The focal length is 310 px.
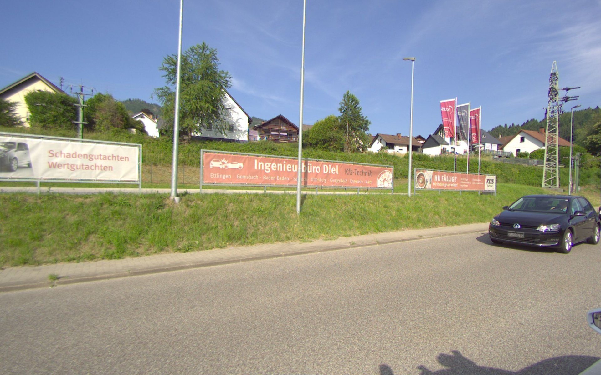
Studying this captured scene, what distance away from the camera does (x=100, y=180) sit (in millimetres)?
7525

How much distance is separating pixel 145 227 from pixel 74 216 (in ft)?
4.56

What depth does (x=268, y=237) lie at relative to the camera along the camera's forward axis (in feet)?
26.9

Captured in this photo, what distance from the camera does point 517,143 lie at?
75.5 meters

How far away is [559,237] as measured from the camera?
25.9ft

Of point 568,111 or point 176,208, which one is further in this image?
point 568,111

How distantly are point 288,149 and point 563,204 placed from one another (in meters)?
37.7

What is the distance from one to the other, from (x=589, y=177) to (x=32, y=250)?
8212 cm

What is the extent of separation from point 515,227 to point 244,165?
8021mm

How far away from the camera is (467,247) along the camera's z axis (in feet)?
26.4

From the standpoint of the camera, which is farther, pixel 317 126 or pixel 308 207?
pixel 317 126

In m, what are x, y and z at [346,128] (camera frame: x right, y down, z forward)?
(7.64, -10.17, 53.46)

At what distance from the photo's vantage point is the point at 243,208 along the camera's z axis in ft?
28.4

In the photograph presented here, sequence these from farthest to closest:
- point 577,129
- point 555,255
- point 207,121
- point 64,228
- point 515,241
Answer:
1. point 577,129
2. point 207,121
3. point 515,241
4. point 555,255
5. point 64,228

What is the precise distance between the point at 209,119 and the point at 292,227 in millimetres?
46726

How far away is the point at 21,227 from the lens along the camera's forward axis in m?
6.00

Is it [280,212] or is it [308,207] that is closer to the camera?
[280,212]

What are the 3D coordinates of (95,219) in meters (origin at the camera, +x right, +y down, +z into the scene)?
(-4.57, 0.63, 6.78)

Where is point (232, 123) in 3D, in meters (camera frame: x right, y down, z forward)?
(-11.94, -10.78, 52.40)

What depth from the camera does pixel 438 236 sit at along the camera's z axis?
982 cm

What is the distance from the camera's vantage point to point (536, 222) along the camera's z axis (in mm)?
7788

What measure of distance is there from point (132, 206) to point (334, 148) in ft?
163

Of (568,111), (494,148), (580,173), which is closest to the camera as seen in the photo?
(568,111)
